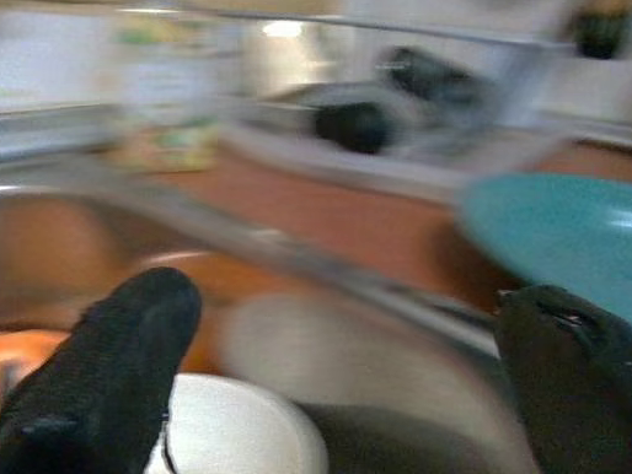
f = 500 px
### how far away is point [49, 178] from the camera in this shot
Report lengths in cm.
35.2 cm

### What is the direct line distance between point [319, 284] and point [165, 73]? Report lengths in cm.
22.2 cm

### At what distance from the camera does point [319, 284] appear? Report lengths in cm.
25.9 cm

### Tell me how far into the scene point [287, 27] sits, measured from the camera. Report lengths in cm.
50.7 cm

### how much further is point [599, 52] than point [165, 73] from the cam
Report lengths in cm.
28.7 cm

### what is distance of point [395, 81] to the camera
Report lengths in cm.
63.7 cm

### Give me the direct distance from point [287, 27] to point [599, 52]. Report lengths in cm.
42.8 cm

